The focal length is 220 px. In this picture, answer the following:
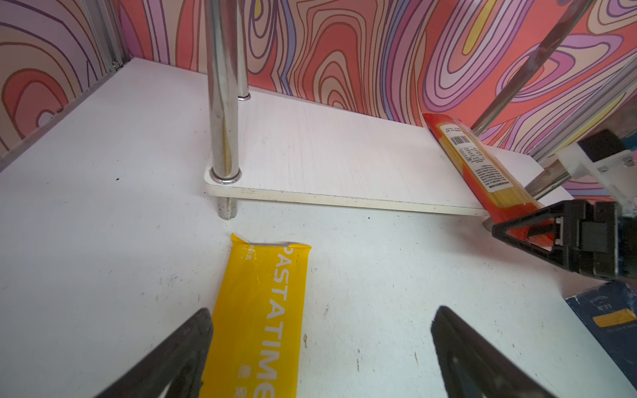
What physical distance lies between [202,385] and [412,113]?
676 mm

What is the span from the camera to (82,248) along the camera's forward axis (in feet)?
0.706

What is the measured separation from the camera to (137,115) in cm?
34.5

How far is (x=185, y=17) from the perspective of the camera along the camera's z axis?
44.0cm

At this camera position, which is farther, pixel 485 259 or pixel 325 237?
pixel 485 259

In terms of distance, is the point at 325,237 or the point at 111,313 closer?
the point at 111,313

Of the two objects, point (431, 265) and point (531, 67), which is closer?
point (431, 265)

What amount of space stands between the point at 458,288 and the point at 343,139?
0.259m

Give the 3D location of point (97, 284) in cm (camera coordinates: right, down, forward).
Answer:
(-20.2, 7.6, 20.1)

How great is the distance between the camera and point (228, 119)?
0.186m

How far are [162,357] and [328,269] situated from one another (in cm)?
21.5

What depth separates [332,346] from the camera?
0.736 feet

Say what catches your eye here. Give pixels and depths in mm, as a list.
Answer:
- loose yellow packet (261, 310): 201 mm

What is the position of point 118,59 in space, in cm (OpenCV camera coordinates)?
(-41.1, -25.7, 45.2)

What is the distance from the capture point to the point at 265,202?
1.016ft

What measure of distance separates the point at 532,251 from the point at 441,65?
0.475 m

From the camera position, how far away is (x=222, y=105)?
17.4cm

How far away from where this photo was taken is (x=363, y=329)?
242 mm
